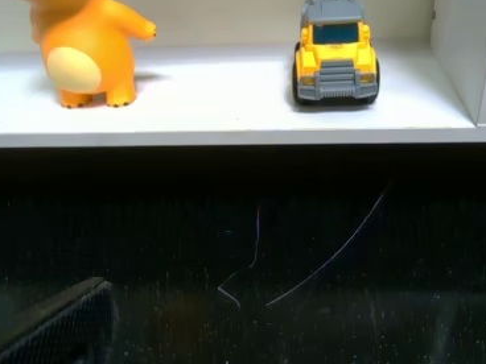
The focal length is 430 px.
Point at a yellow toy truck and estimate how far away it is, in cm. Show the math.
Location: (337, 48)
Edges: (296, 46), (373, 46)
Size in the image = 373 − 296 = 77 px
Real size ≈ 5.4 cm
Depth = focal length × real size / size in the image = 430 × 5.4 / 77 = 30.2 cm
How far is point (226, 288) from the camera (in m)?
0.30
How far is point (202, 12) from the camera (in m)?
0.46
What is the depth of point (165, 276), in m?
0.31
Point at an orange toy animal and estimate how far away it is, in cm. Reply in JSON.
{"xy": [66, 23], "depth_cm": 30.0}
